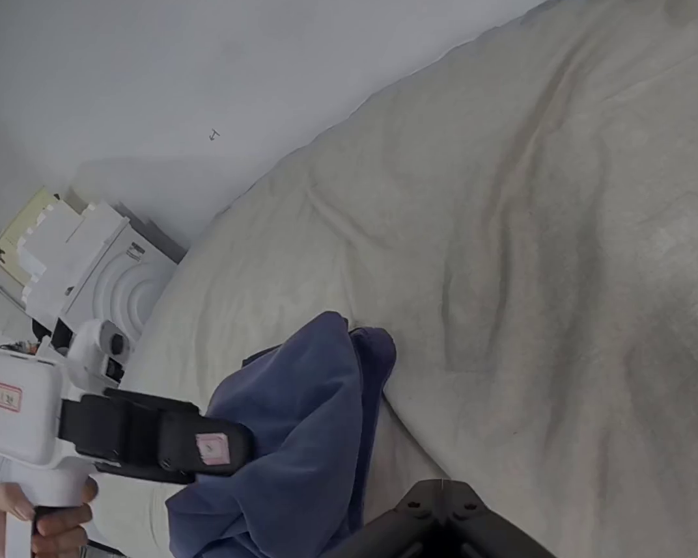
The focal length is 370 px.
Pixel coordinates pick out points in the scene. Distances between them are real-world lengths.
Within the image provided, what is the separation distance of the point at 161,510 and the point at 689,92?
789mm

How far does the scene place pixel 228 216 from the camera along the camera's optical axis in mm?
1282

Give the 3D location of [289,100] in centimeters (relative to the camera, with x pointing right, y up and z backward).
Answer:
(-22.8, 60.7, -119.2)

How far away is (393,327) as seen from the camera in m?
0.29

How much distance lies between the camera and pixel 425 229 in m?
0.35

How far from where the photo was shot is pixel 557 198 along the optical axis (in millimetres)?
255

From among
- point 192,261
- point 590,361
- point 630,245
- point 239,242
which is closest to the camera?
point 590,361

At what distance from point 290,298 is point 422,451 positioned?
29.3 centimetres

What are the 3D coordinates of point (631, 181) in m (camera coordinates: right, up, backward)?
(0.200, 0.079, -0.210)

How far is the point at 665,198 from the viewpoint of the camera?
182 millimetres

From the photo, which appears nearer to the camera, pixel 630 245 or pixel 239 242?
pixel 630 245

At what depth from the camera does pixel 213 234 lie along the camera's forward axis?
1259mm

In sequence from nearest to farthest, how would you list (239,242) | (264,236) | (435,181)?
(435,181)
(264,236)
(239,242)

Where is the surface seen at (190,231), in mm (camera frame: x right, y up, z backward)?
(-771, 235, -1714)

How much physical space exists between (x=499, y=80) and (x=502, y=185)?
0.29 meters

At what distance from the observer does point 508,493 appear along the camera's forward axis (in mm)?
152

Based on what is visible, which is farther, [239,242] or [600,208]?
[239,242]

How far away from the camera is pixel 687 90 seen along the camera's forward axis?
0.21 metres

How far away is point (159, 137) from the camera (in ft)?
4.50

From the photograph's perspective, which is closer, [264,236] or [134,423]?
[134,423]

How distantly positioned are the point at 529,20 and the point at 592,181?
0.74 meters

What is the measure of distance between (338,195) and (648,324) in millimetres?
486

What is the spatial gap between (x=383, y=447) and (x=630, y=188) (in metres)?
0.26
